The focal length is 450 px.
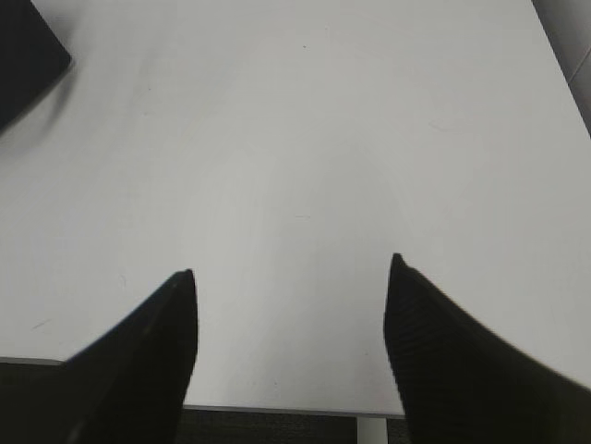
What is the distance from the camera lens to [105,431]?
6.3 centimetres

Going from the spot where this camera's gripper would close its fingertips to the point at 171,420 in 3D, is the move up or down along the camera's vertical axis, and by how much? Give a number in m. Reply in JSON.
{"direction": "down", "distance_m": 0.021}

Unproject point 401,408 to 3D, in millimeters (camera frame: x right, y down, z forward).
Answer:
(71, 138, 312)

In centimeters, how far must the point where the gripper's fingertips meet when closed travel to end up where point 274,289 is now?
23.9

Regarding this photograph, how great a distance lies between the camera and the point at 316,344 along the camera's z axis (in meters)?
0.333

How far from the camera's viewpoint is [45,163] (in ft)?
1.371

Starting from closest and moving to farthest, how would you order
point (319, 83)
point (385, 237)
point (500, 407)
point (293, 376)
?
point (500, 407) < point (293, 376) < point (385, 237) < point (319, 83)

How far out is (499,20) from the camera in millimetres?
559

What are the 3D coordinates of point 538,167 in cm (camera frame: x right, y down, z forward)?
(22.8, -3.5, 43.2)

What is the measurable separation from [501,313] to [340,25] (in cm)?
37.1

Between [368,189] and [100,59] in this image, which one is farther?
[100,59]

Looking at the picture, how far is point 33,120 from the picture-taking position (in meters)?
0.446

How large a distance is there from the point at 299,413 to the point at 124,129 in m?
0.304

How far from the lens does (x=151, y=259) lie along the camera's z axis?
1.203ft

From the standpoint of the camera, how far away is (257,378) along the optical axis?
12.55 inches

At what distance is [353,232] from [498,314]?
0.127 meters

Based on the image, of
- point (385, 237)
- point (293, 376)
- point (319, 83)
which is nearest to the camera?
point (293, 376)

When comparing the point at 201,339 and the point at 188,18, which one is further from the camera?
the point at 188,18

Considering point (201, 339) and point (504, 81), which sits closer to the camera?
point (201, 339)

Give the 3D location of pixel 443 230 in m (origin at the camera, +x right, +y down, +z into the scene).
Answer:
(0.125, 0.022, 0.390)

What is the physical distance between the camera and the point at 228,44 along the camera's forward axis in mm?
520

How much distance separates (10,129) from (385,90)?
1.232 ft

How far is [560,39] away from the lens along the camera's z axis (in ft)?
1.882

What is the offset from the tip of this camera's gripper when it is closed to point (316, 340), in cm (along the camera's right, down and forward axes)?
(1.5, 7.4, 21.3)

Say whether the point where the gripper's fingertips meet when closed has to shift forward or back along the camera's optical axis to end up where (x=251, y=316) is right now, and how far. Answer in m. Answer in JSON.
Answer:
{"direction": "forward", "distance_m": 0.222}

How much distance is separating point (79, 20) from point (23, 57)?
0.130 m

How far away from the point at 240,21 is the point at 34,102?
9.56 inches
